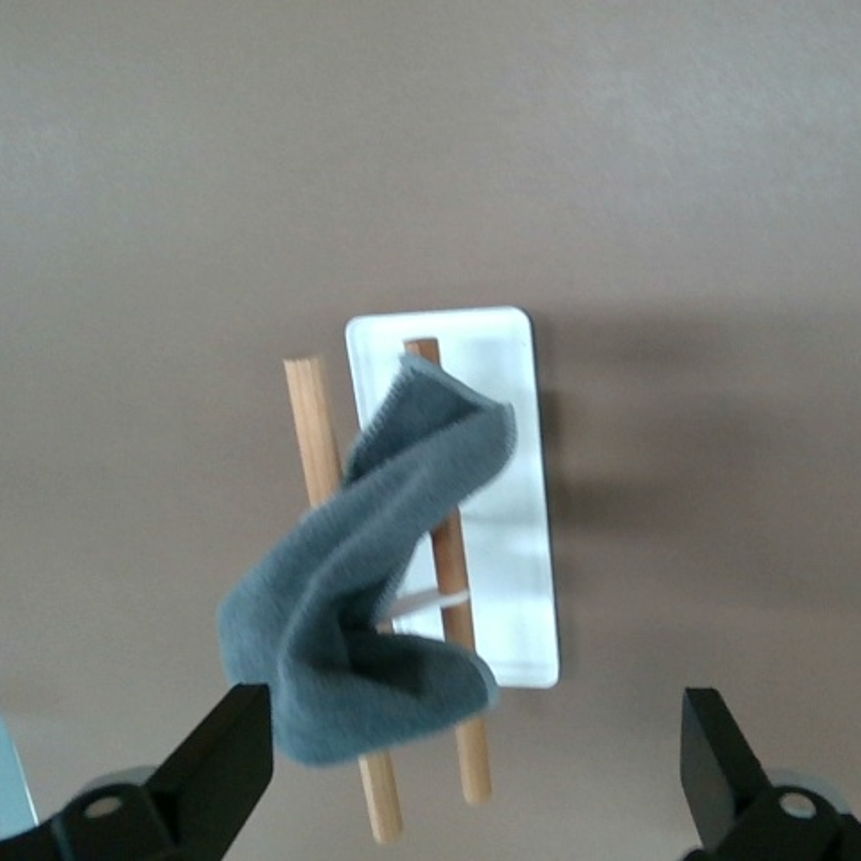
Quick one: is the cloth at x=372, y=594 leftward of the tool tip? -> yes
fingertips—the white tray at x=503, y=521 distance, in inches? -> My estimate: 9.8in.
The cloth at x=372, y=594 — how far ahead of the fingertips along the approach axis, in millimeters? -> 105mm or so.
